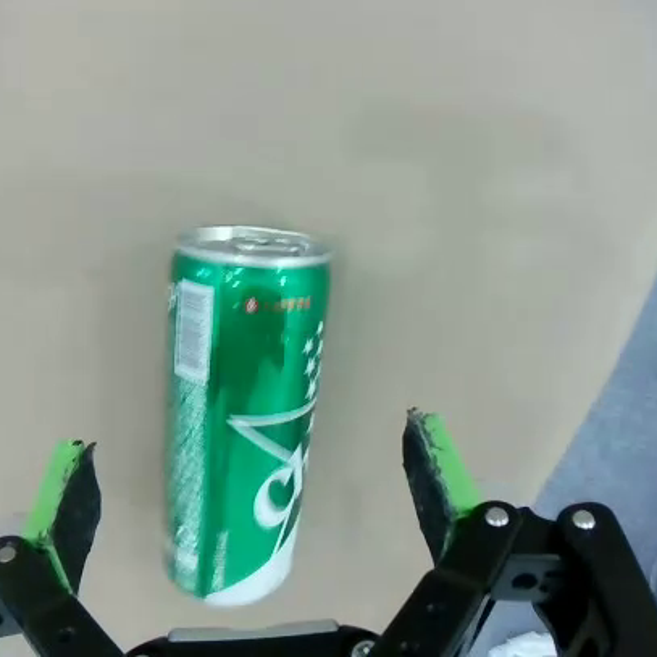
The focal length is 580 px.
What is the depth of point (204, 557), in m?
0.189
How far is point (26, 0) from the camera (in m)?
0.198
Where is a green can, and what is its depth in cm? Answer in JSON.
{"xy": [249, 289], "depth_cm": 16.3}
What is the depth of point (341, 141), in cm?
20.8
